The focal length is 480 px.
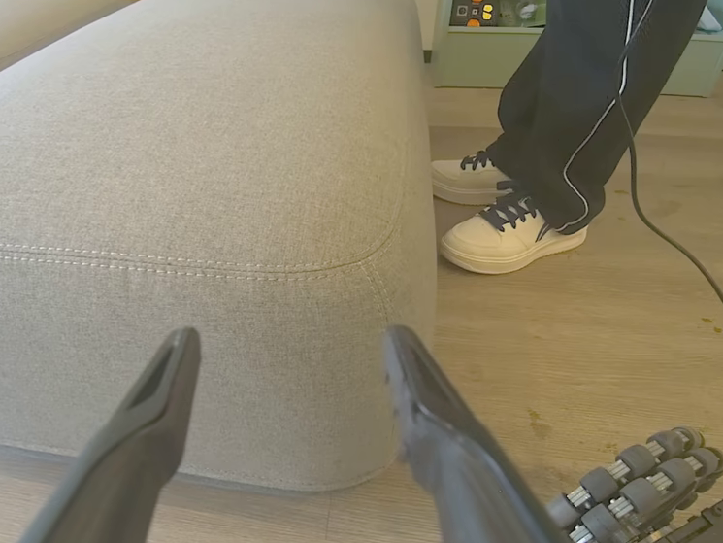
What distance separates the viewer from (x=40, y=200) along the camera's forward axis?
31.6 cm

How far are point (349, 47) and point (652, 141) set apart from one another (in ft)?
3.115

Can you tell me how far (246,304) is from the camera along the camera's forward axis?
0.300 meters

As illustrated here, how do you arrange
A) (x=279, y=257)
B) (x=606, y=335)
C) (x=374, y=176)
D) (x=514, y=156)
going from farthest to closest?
(x=514, y=156), (x=606, y=335), (x=374, y=176), (x=279, y=257)

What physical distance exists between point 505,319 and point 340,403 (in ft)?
1.521

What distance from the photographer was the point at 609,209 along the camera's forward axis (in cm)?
97.8

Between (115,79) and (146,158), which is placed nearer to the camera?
(146,158)

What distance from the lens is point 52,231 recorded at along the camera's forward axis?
303mm

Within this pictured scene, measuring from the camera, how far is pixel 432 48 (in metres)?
1.488

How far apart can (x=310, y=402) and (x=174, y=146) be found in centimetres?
22.0

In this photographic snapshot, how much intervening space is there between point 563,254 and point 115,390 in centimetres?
76.2

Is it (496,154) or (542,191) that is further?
(496,154)

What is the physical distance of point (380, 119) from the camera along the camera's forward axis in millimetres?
434

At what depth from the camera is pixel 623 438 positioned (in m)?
0.590

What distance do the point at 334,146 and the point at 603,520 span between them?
331 millimetres

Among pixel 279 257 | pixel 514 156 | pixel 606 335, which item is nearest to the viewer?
pixel 279 257

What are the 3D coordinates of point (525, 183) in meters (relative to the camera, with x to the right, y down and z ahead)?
(0.268, -0.146, 0.828)

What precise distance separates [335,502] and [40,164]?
0.432 meters

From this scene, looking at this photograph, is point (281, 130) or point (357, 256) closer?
point (357, 256)

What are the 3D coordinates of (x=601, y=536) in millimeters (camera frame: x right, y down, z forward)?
(163, 182, 336)

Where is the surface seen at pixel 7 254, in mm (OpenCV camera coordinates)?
(-241, -12, 298)

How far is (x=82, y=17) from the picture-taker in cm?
82.2

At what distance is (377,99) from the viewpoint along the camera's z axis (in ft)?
1.510
